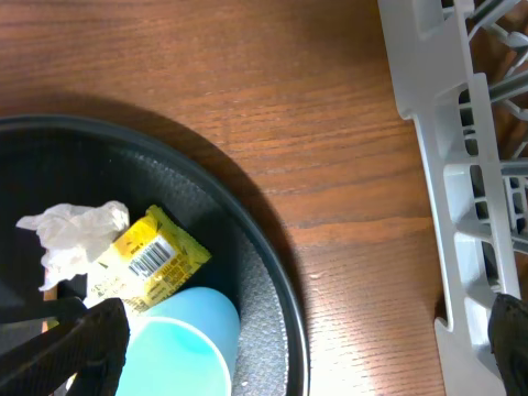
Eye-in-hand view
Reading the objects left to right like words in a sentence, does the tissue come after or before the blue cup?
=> before
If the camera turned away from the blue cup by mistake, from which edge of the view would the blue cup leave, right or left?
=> left
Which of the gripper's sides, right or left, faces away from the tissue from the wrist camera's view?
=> right
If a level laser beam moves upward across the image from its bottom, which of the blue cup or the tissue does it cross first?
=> the blue cup
